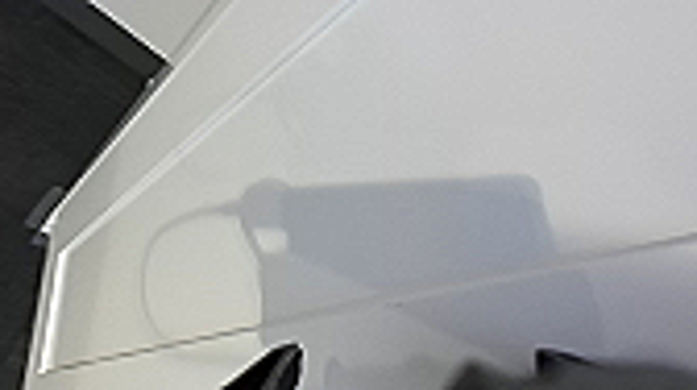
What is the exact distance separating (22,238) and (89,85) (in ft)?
1.358

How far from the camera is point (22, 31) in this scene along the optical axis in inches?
33.61

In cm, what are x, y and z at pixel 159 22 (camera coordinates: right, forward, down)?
(-48.1, 96.8, -47.8)

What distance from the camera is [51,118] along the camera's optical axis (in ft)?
2.757

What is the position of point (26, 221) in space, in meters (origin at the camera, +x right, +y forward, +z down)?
(-0.642, 0.748, 0.034)

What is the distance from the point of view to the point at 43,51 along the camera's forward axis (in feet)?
2.857

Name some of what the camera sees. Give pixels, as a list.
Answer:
- white door panel (437, 155)

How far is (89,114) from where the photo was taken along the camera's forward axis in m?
0.904

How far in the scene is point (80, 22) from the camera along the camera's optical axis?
95.0 centimetres

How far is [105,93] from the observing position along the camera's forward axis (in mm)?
950

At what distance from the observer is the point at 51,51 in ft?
2.904

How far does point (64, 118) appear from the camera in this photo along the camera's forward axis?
860mm

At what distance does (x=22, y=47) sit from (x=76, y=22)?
160mm
